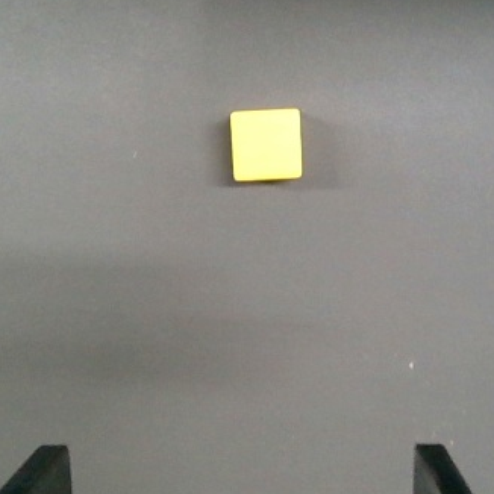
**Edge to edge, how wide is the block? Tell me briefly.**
The width of the block is 2 inches.

